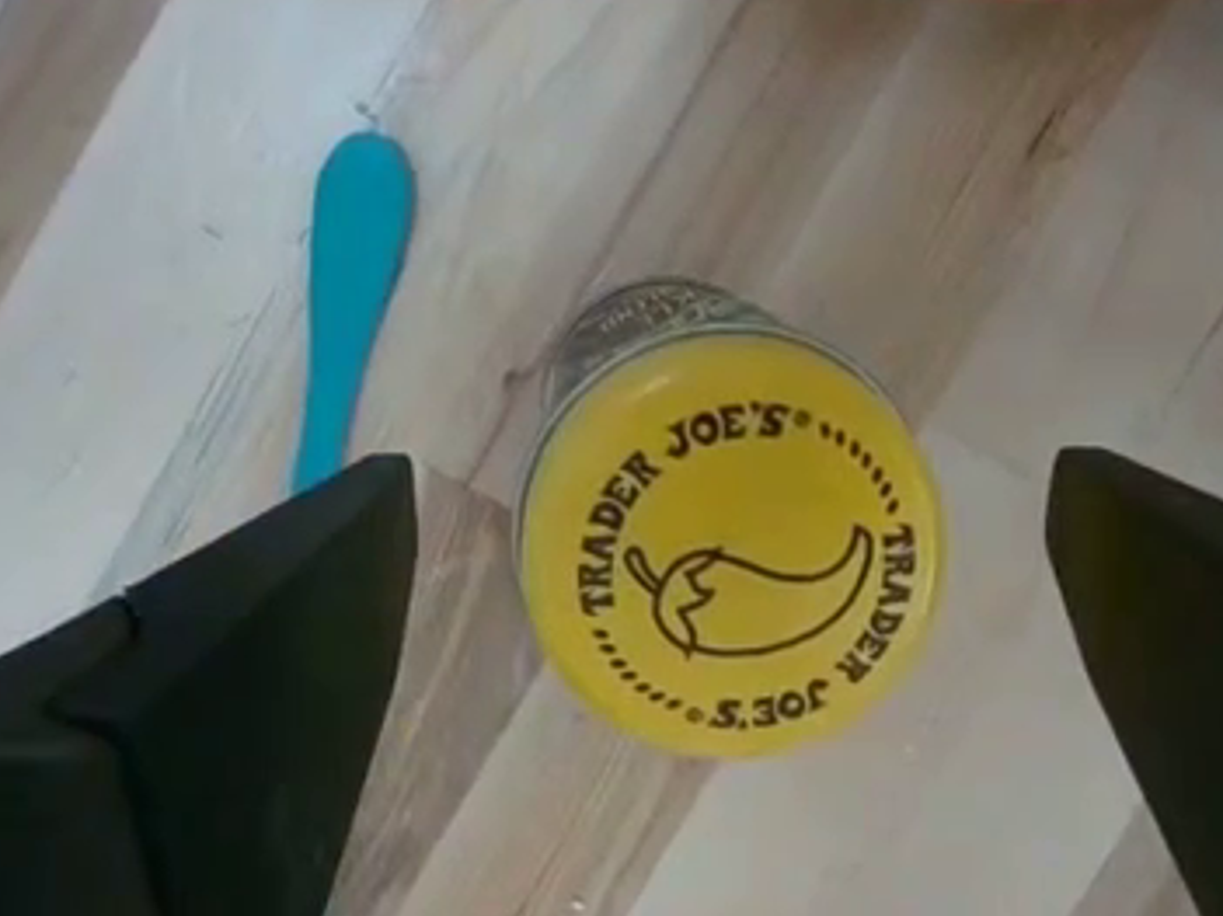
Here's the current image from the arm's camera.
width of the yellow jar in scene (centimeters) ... 5
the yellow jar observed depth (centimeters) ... 12
